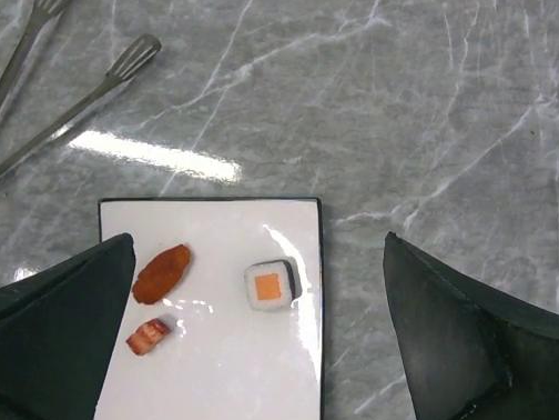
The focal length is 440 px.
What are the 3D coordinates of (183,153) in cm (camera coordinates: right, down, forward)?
(-9.7, -5.7, 43.5)

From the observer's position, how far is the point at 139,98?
0.44 metres

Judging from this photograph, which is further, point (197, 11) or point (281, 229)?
point (197, 11)

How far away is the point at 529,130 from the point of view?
0.40m

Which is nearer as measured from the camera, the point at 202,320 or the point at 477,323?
the point at 477,323

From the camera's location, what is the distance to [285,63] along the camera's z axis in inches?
16.88

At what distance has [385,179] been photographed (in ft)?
1.36

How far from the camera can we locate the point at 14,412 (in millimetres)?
83

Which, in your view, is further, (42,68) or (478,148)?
(42,68)

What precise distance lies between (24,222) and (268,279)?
26.8 cm

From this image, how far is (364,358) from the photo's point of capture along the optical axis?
410 mm

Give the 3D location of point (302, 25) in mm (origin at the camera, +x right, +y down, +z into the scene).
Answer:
(23, -185, 429)

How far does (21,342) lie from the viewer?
3.32 inches

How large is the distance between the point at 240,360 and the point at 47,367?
1.084 ft

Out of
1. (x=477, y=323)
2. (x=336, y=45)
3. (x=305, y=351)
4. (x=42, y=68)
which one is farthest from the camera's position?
(x=42, y=68)

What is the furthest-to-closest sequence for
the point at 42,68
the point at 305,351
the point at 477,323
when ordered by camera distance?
the point at 42,68
the point at 305,351
the point at 477,323

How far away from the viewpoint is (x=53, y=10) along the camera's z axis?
45.4 cm

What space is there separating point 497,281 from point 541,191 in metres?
0.09

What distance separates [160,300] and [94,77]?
24.2 cm

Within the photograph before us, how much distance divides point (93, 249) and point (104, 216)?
1.011ft

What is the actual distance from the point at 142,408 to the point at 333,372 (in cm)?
18.0

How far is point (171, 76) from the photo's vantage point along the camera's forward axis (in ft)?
1.44

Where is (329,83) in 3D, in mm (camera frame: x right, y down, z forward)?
(49, -124, 424)
